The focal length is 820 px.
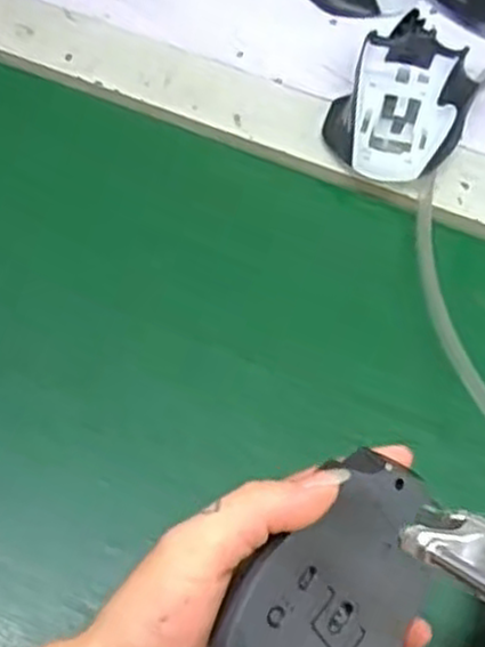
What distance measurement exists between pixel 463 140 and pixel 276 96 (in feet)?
0.378

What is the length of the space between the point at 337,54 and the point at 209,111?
0.310ft

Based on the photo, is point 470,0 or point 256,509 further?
point 470,0

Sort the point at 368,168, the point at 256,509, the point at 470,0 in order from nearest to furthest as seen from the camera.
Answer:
1. the point at 256,509
2. the point at 368,168
3. the point at 470,0

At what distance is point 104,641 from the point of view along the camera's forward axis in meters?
0.267

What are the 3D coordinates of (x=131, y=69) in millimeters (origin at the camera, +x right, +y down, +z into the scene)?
(-69, -153, 527)

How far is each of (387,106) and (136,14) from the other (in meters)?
0.186

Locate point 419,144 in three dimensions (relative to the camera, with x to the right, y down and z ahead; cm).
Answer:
(9.7, -9.6, 47.8)

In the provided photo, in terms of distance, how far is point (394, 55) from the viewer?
1.620ft

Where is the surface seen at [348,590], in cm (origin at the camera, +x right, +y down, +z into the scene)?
(3.8, 9.6, 28.7)

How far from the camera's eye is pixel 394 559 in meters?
0.299

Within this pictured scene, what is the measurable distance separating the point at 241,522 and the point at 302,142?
292 mm

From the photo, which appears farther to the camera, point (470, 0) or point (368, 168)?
point (470, 0)

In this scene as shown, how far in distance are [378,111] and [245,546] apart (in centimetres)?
29.4

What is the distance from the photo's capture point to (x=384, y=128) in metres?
0.489

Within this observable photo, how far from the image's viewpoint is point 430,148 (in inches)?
18.85

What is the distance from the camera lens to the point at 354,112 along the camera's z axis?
0.484 meters

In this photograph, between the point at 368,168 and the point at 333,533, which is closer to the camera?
the point at 333,533

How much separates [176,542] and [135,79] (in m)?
0.339

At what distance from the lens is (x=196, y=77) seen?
528 millimetres

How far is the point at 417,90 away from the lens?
19.04 inches

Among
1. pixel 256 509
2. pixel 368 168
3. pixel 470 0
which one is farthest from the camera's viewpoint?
pixel 470 0

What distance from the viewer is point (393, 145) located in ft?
1.612
